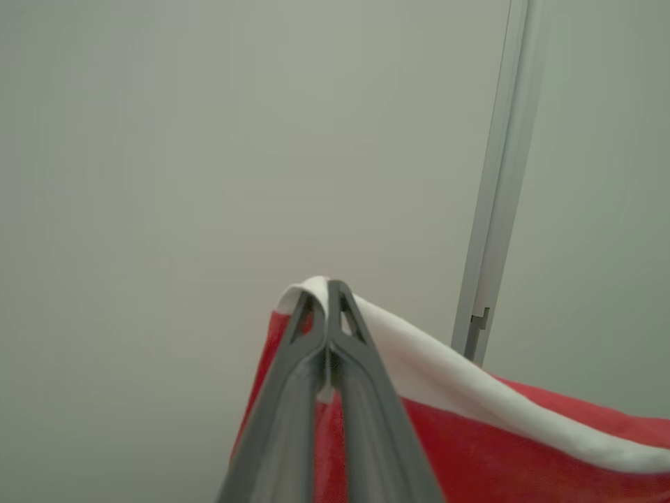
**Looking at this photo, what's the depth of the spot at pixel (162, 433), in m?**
0.400

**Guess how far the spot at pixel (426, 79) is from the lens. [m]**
0.419

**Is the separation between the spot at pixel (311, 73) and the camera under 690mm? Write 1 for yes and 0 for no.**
1

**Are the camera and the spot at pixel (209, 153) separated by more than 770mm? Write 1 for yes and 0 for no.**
0

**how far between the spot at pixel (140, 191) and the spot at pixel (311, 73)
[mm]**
222

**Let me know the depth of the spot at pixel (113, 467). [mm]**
390

